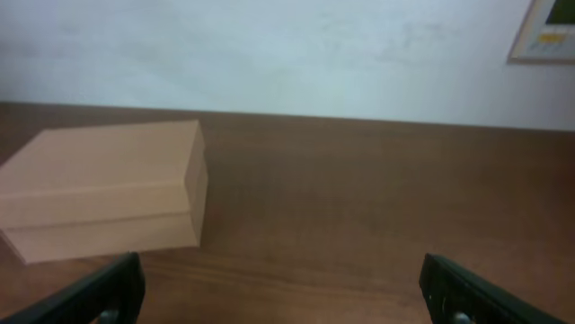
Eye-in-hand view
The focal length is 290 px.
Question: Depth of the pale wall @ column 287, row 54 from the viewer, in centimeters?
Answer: 58.3 centimeters

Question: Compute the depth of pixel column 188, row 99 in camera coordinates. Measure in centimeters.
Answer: 66.3 centimeters

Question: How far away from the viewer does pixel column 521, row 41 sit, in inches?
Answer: 19.9 inches

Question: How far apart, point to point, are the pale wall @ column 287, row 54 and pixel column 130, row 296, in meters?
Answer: 0.560 meters

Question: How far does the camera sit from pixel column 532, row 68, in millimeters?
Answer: 541 millimeters

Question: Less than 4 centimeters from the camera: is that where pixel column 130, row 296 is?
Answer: no

